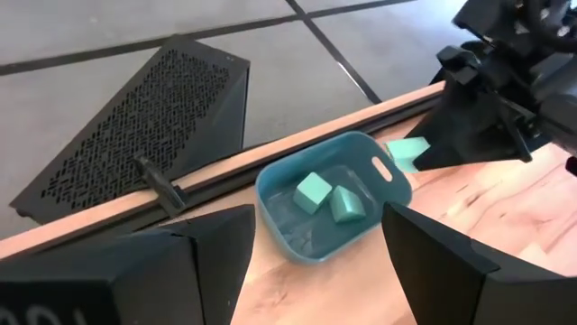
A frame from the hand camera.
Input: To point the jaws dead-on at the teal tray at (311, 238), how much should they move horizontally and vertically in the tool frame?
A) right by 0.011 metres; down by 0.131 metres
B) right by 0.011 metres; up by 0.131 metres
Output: A
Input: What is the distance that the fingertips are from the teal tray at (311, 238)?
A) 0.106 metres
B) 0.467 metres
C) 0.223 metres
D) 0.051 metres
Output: C
